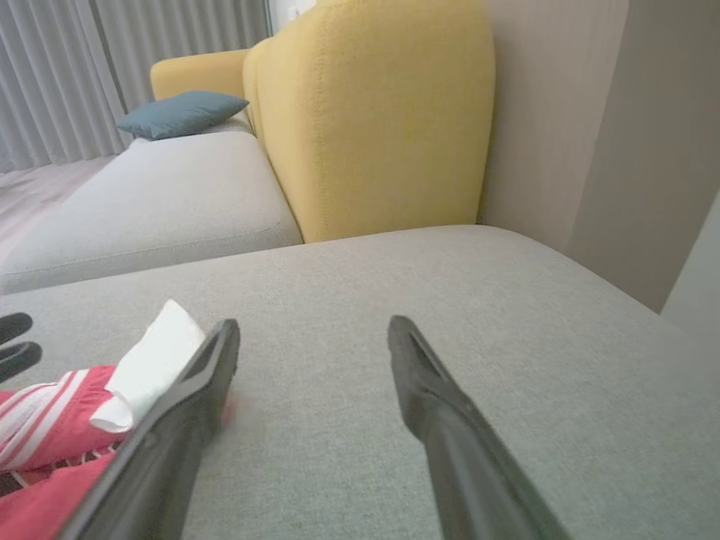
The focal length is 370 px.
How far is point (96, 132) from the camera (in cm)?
332.2
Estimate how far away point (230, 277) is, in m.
0.434
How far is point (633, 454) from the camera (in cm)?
21.3
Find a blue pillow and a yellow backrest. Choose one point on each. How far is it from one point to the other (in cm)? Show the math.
Blue pillow: pixel (182, 115), depth ≈ 157.4 cm
Yellow backrest: pixel (369, 79), depth ≈ 51.3 cm
Difference in the image plane ≈ 79.1 cm
Depth difference = 157.4 − 51.3 = 106.1 cm
Total distance = √(difference in the image plane² + depth difference²) = √(79.1² + 106.1²) = 132.3 cm
